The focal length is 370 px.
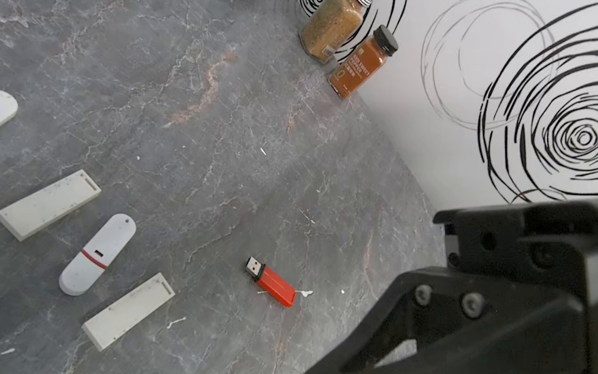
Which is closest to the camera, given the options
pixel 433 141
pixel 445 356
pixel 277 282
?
pixel 445 356

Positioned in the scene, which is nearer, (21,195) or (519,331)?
(519,331)

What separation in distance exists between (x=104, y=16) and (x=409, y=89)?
1.711ft

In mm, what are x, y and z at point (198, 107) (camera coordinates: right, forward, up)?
(-98, 370, 71)

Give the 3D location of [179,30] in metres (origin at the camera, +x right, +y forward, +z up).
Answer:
(-0.126, 0.410, 0.152)

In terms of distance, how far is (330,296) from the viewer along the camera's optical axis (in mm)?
367

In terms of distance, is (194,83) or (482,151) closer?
(194,83)

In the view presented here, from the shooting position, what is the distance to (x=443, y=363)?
9.3cm

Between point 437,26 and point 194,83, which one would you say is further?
point 437,26

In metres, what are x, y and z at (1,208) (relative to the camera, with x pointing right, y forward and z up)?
(-0.170, 0.211, -0.012)

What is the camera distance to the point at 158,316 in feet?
0.788

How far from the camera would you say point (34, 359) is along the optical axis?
185 mm

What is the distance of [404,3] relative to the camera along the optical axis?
671 millimetres

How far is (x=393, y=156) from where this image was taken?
2.154 feet

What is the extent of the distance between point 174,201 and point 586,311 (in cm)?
26.6

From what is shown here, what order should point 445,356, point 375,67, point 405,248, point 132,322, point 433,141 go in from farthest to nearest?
point 433,141
point 375,67
point 405,248
point 132,322
point 445,356

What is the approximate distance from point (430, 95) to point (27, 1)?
597 mm

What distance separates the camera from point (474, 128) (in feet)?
2.215

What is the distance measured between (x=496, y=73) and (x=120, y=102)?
58.7cm

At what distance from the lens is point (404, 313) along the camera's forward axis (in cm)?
13.6

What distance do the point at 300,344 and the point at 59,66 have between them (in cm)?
27.8

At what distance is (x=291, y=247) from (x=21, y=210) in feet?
0.718

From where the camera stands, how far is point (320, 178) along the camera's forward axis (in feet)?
1.513
